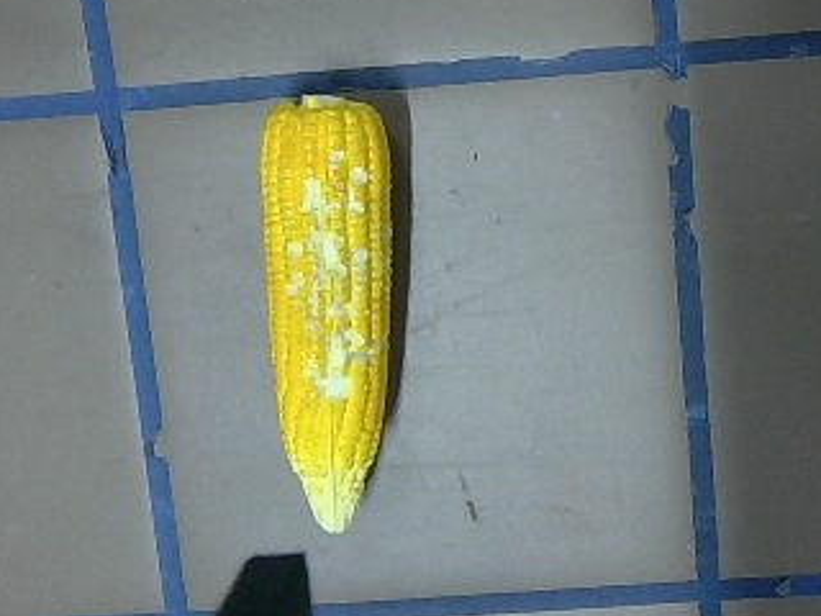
**Side of the corn with respect to the end effector: left or right?
a: right
b: left**
b: left

**Say the depth of the corn.
a: 31.2 cm
b: 45.9 cm**
b: 45.9 cm

